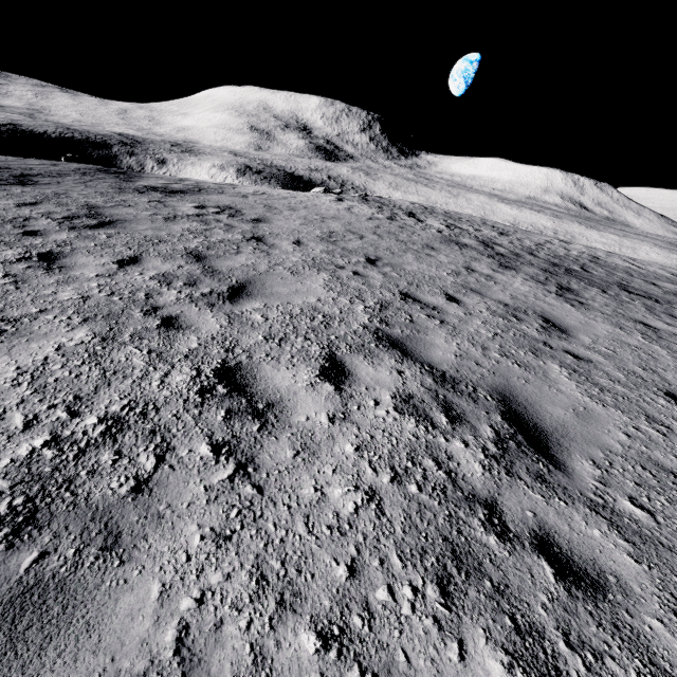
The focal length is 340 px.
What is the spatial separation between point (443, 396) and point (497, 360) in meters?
1.53

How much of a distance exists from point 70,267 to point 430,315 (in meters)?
5.46

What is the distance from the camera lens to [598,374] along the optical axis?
4.79m

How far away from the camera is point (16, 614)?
1.43 m

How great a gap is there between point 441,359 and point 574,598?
2.65 m

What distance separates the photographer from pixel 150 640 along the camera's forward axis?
144cm

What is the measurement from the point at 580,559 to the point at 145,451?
290 centimetres

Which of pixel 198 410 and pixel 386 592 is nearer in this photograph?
pixel 386 592

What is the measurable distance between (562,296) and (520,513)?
8030 mm

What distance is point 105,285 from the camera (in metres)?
4.54

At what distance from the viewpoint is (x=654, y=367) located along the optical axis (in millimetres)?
5484

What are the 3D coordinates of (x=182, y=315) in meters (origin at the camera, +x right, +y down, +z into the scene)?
(-1.91, -0.28, 4.14)

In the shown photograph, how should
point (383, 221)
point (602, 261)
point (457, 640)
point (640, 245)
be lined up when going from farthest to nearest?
point (640, 245)
point (602, 261)
point (383, 221)
point (457, 640)

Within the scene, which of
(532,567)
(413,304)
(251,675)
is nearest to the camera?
(251,675)

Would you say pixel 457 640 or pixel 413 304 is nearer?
pixel 457 640

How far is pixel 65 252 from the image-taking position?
17.4 feet

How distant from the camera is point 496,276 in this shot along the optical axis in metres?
9.31

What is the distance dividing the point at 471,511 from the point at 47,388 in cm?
332

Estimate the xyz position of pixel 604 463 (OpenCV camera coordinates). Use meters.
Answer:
(2.37, 1.12, 3.02)

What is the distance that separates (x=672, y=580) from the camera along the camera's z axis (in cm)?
211

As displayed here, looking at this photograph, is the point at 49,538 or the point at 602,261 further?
the point at 602,261

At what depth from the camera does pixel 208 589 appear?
1646mm

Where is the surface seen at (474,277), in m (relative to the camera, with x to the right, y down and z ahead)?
(3.51, -1.57, 8.73)
